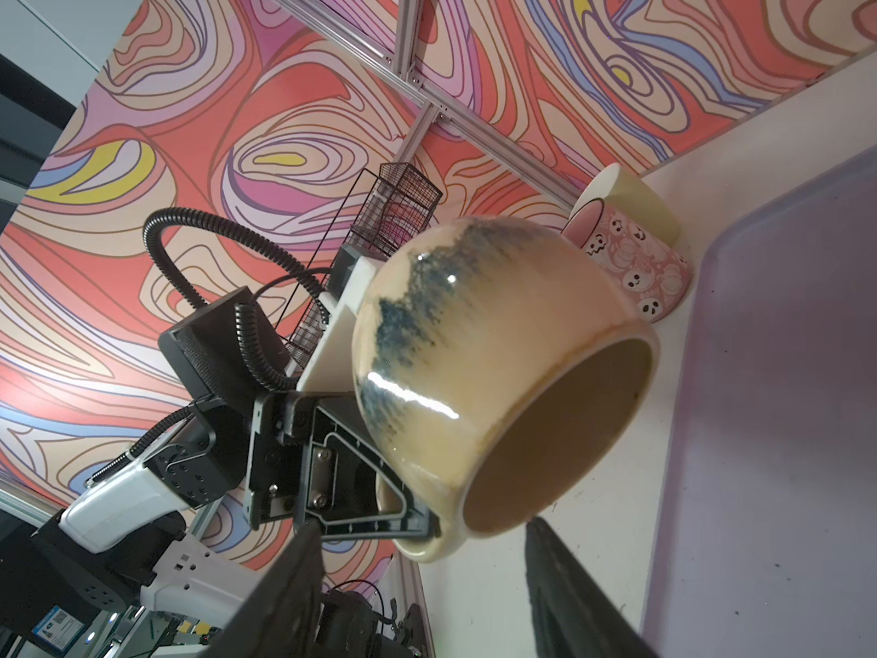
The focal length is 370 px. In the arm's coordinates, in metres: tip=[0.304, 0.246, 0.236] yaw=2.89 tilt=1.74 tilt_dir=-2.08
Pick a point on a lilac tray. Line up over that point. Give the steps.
Lilac tray: at (808, 558)
Spot straight below the gripper: below the picture
Offset right in the picture ≈ 0.049 m
Offset up in the picture ≈ 0.087 m
Picture right, in the arm's axes = (cos(yaw), sin(yaw)) = (cos(2.89), sin(2.89)) = (-0.969, 0.249)
Picture up, in the arm's axes = (-sin(yaw), cos(yaw)) = (-0.249, -0.969)
Move = offset right × picture right + offset up × picture up = 0.049 × (-0.969, 0.249) + 0.087 × (-0.249, -0.969) = (-0.069, -0.072) m
Target = tip + move = (0.304, 0.246) + (-0.069, -0.072) = (0.235, 0.174) m
Distance to move = √((-0.069)² + (-0.072)²) = 0.100 m
Lined up to begin with (within 0.02 m)? 0.100 ≥ 0.02, so no
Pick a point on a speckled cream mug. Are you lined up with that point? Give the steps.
Speckled cream mug: at (505, 346)
Spot straight below the gripper: below the picture
Offset right in the picture ≈ 0.051 m
Offset up in the picture ≈ 0.005 m
Picture right, in the arm's axes = (cos(yaw), sin(yaw)) = (cos(2.89), sin(2.89)) = (-0.969, 0.249)
Picture up, in the arm's axes = (-sin(yaw), cos(yaw)) = (-0.249, -0.969)
Move = offset right × picture right + offset up × picture up = 0.051 × (-0.969, 0.249) + 0.005 × (-0.249, -0.969) = (-0.051, 0.008) m
Target = tip + move = (0.304, 0.246) + (-0.051, 0.008) = (0.253, 0.254) m
Distance to move = √((-0.051)² + 0.008²) = 0.052 m
Lined up (within 0.02 m)? 0.052 ≥ 0.02, so no
